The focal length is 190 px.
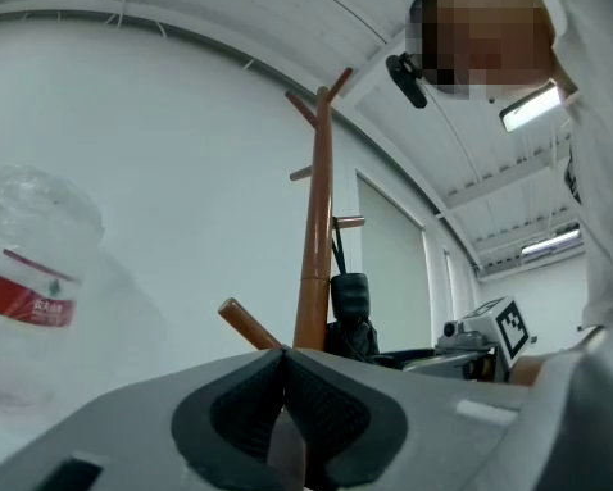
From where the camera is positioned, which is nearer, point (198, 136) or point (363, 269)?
point (198, 136)

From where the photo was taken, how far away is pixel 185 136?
0.648 meters

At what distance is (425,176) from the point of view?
81.49 inches

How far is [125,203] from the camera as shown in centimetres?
44.5

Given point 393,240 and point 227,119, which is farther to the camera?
point 393,240

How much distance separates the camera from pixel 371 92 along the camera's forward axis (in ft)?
4.438

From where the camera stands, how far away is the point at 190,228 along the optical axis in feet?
1.844

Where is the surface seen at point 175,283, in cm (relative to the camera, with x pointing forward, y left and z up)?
(48.1, 38.2, -11.1)

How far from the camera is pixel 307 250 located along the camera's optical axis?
0.218 m

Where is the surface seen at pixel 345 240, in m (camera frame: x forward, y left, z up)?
(1.016, -0.206, 0.028)

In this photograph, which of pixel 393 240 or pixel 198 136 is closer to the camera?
pixel 198 136

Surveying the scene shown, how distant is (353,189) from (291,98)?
0.996 metres

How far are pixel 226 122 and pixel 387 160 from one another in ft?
5.521

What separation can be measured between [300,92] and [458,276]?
340.8 cm

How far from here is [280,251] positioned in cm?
75.2

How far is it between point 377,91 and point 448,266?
2815 millimetres

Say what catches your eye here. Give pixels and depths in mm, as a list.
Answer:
- umbrella (354, 314): 183 mm
- stand (318, 227): 230 mm

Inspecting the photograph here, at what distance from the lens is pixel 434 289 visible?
6.690 ft
